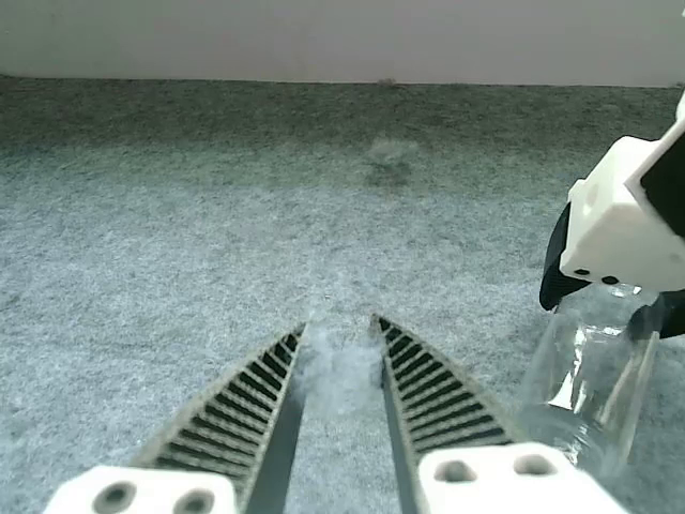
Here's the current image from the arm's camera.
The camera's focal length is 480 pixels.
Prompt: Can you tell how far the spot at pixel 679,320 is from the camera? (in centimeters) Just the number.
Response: 19.6

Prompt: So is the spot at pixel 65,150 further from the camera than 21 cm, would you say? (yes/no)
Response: Yes

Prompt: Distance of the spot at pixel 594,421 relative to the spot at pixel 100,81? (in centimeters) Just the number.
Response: 48.7

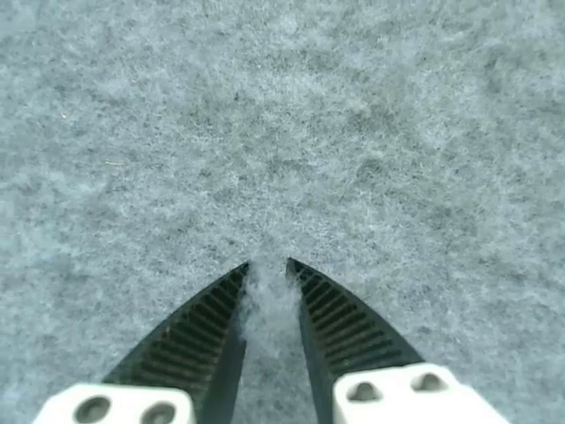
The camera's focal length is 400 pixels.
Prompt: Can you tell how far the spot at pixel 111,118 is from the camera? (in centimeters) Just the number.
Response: 14.0

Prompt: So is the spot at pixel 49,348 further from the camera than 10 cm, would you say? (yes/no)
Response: Yes

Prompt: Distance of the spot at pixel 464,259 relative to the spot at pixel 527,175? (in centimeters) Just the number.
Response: 3.5

